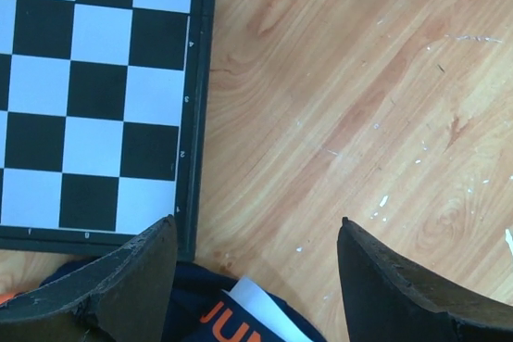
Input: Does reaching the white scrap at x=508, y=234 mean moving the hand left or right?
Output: right
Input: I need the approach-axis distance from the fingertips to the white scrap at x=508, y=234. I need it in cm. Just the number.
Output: 7.6
